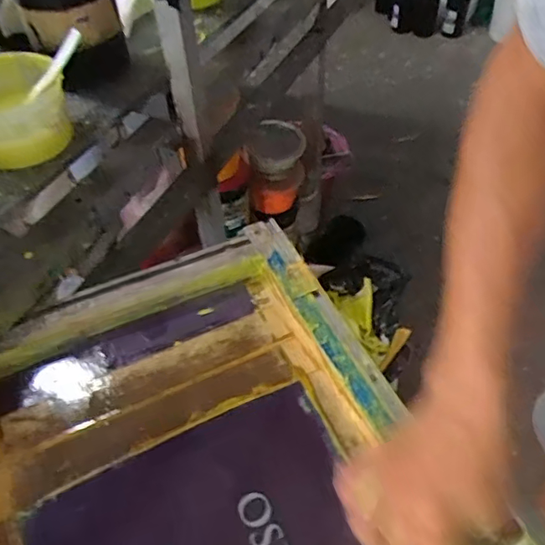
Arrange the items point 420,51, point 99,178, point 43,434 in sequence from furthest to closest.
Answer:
1. point 420,51
2. point 99,178
3. point 43,434

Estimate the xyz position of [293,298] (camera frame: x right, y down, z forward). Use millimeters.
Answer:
(22, 27, 543)

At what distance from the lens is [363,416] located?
473 millimetres

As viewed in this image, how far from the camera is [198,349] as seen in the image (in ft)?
1.744

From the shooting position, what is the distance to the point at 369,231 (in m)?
1.507

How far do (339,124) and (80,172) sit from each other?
128.2 centimetres

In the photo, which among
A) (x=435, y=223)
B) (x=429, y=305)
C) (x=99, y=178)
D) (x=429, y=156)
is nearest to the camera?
(x=99, y=178)

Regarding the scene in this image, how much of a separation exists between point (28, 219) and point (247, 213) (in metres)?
0.588

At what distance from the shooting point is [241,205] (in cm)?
102.2

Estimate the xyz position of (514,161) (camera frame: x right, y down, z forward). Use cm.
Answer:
(17.0, -7.8, 36.1)

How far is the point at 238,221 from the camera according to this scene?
104.0cm

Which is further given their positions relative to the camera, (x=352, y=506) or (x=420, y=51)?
(x=420, y=51)

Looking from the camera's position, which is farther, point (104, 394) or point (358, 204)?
point (358, 204)

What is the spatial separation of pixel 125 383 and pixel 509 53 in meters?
0.421

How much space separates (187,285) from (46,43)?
30.6 centimetres

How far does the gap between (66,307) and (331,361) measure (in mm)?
264

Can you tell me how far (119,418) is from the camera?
48.3 centimetres

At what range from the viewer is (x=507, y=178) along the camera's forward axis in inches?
14.43

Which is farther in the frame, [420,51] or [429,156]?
[420,51]

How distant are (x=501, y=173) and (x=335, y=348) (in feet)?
0.754

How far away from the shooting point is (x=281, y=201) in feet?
3.557

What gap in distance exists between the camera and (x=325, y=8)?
96.2 centimetres

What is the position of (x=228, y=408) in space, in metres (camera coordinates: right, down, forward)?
(-0.041, 0.127, 0.499)
